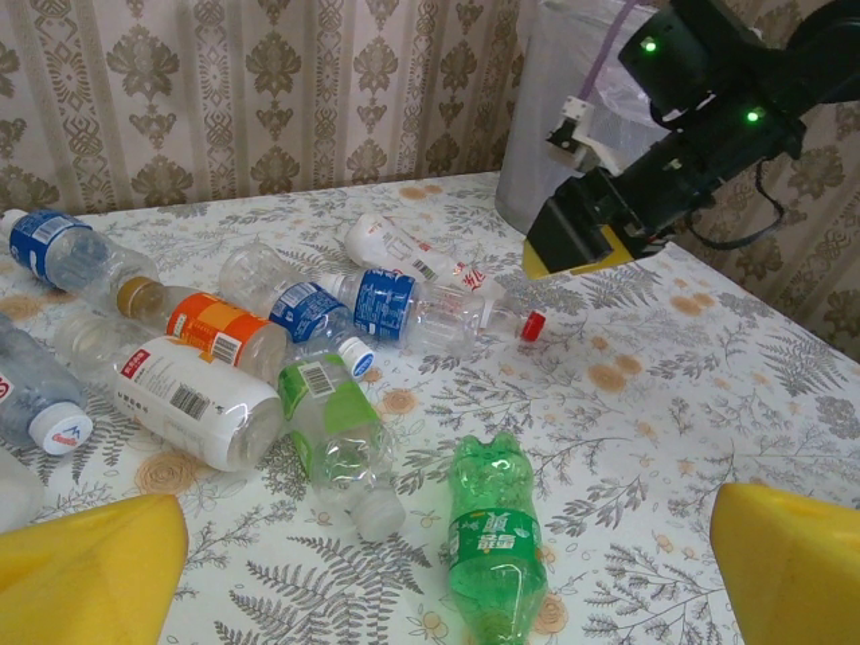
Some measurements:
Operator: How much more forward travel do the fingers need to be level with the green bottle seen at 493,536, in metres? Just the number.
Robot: 0.158
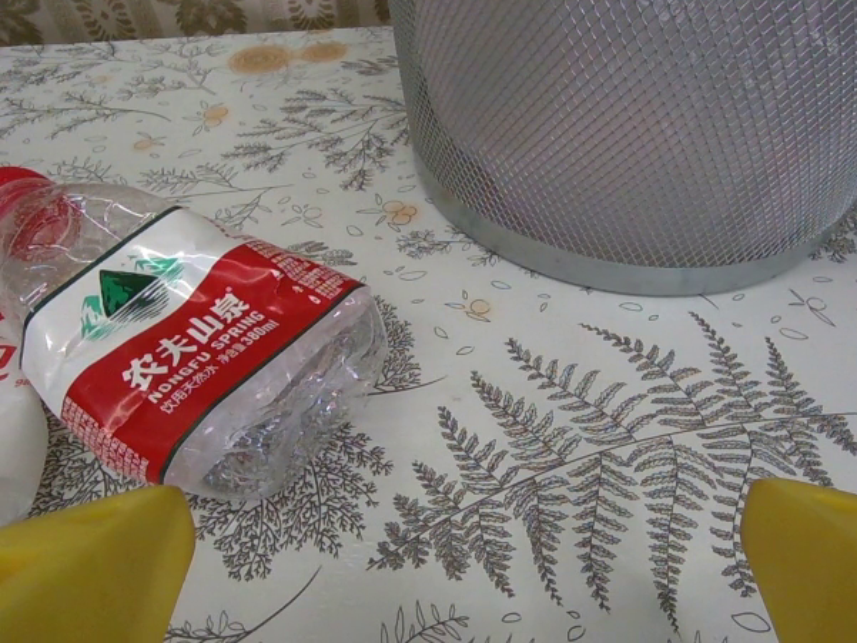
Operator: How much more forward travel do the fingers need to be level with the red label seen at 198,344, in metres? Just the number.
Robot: 0.069
